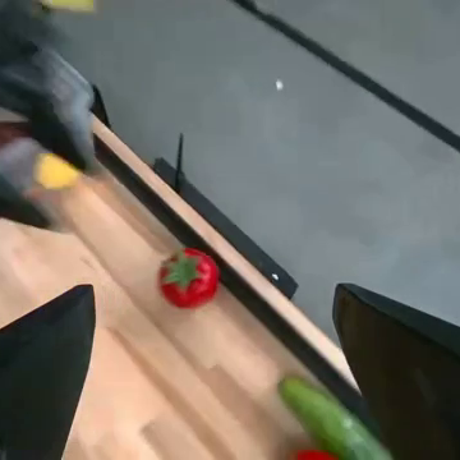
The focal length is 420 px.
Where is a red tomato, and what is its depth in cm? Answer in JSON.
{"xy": [188, 274], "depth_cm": 46.5}
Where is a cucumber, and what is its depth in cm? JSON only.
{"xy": [344, 438], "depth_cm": 40.3}
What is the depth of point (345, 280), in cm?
140.4
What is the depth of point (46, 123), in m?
0.293
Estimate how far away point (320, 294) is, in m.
1.385
